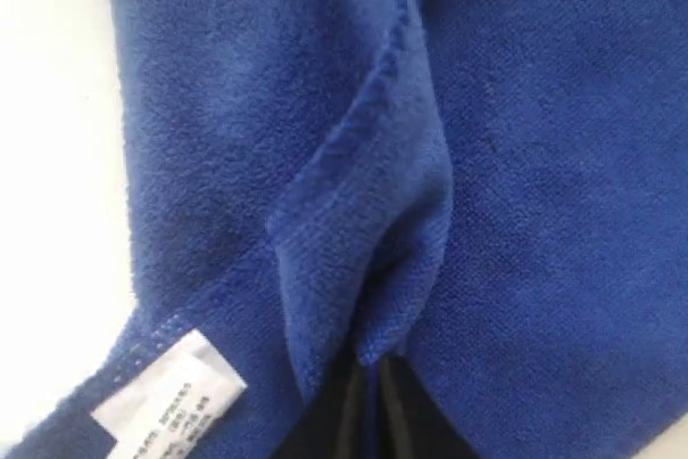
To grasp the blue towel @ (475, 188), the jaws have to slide right.
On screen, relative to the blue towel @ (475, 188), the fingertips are lower.
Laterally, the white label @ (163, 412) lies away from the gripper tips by 2 inches to the left.
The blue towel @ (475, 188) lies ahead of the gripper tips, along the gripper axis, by 1 inch.
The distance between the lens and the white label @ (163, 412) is 5 inches.
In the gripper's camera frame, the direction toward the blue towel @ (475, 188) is up.
